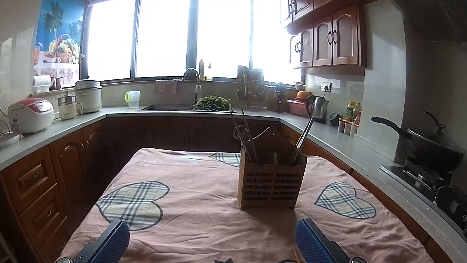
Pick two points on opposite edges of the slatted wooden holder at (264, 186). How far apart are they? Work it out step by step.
True size ≈ 18.8 cm
Opposite edges: (269, 206), (275, 128)
Apparent size = √((275 − 269)² + (206 − 128)²) = 78 px
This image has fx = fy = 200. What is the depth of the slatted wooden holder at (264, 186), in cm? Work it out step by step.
Depth = focal length × true size / apparent size = 200 × 18.8 / 78 = 48.2 cm
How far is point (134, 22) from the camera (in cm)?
182.2
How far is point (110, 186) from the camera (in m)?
0.536
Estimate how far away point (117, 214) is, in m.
0.404
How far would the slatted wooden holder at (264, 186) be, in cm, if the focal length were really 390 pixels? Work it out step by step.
Depth = focal length × true size / apparent size = 390 × 18.8 / 78 = 94.0 cm
